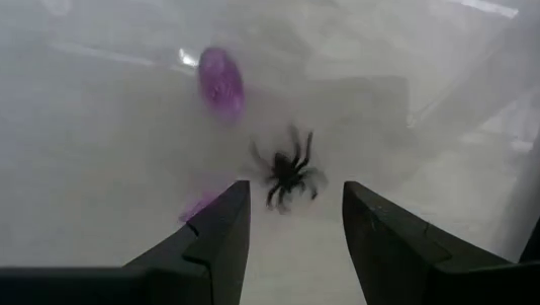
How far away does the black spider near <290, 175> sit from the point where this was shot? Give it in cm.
13.7
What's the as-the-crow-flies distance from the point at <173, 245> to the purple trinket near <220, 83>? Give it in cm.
7.2
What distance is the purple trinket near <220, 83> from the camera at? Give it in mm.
122
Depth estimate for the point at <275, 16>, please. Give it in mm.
118
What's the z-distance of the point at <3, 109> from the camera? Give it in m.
0.122
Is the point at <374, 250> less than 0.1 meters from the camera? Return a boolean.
True
